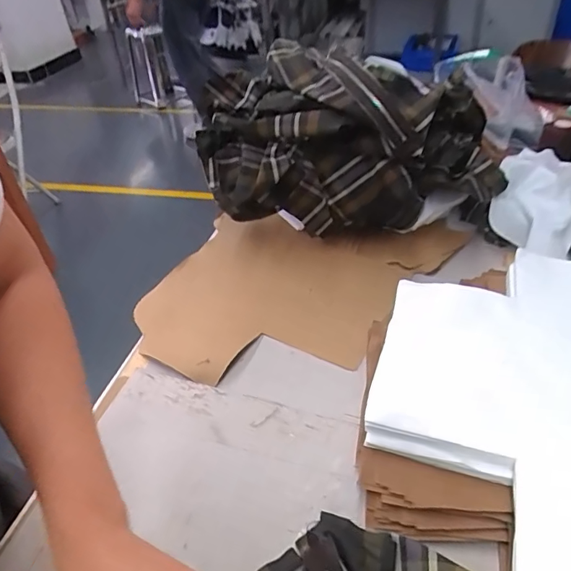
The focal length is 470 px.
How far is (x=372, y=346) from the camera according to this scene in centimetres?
57.4

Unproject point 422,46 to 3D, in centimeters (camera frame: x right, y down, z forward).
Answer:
(68.2, -119.0, 233.6)

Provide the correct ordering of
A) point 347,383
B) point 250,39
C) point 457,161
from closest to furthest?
point 347,383 < point 457,161 < point 250,39

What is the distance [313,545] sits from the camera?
0.35 meters

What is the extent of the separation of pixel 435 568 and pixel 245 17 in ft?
9.01

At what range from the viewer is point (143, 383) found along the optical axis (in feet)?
1.82

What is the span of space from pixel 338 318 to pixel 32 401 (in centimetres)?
43.1

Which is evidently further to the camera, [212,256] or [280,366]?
[212,256]

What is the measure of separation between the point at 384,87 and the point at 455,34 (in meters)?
1.91

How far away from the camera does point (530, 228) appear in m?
0.66

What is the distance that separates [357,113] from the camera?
607 mm

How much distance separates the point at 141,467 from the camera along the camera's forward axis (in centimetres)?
46.7

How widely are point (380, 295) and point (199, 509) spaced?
1.224 feet

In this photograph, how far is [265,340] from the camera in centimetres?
59.7

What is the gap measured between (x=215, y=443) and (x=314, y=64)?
0.52m

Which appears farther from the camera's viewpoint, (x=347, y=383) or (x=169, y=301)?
(x=169, y=301)

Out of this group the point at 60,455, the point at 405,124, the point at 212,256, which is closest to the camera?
the point at 60,455

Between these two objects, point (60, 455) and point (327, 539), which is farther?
point (327, 539)

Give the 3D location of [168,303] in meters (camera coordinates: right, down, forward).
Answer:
(-0.170, 0.026, 0.681)

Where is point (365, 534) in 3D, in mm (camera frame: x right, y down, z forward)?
(61, 191, 361)

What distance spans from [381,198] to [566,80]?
2.377ft

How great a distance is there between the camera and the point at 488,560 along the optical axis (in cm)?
39.6

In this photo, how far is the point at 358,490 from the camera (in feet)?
1.45
